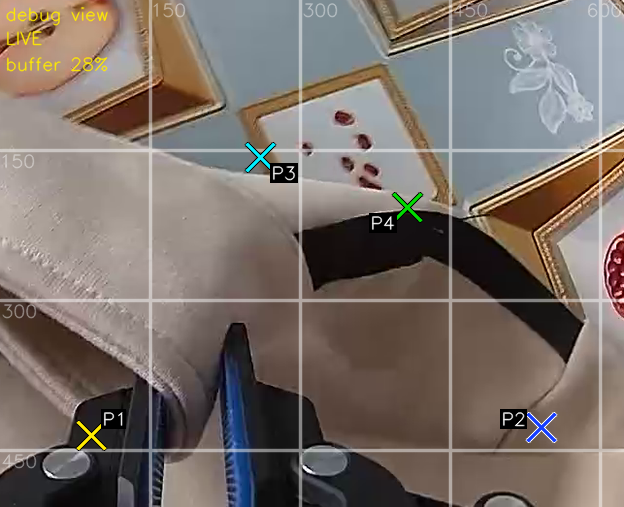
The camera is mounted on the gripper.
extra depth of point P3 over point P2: 3.5cm
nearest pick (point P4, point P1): Point P1
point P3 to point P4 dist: 6.0cm
